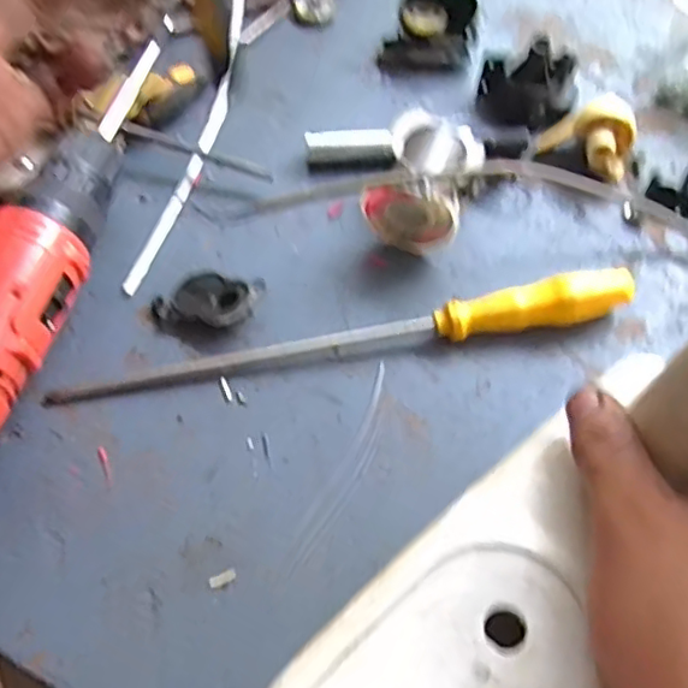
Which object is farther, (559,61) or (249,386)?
(559,61)

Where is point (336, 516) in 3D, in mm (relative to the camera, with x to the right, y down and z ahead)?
(-4, 81, 332)

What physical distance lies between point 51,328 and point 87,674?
0.16 meters

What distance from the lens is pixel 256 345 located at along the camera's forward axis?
372mm

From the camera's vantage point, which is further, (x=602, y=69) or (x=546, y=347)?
(x=602, y=69)

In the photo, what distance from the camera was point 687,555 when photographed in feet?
0.73

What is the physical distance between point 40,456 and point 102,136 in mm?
185

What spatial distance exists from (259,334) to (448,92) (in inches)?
8.83

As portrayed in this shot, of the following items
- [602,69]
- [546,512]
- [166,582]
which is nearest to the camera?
[546,512]

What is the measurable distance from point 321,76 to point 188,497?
29.8cm

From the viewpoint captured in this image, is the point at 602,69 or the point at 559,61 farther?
the point at 602,69

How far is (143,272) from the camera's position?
0.40 meters

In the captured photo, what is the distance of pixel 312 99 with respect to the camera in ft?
1.55

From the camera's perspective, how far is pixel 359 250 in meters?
0.41

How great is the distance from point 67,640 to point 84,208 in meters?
0.21

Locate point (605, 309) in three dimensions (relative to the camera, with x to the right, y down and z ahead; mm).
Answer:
(136, -18, 369)

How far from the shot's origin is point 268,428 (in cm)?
35.2

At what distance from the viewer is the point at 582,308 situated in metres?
0.36

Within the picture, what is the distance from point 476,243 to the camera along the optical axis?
1.334 ft

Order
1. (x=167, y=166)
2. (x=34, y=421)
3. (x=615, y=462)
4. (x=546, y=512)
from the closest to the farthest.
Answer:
(x=615, y=462), (x=546, y=512), (x=34, y=421), (x=167, y=166)

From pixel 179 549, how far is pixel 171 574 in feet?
0.04

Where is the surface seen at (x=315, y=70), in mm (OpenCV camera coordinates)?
(-19, -186, 482)

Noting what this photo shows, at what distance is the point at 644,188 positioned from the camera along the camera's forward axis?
1.405 ft
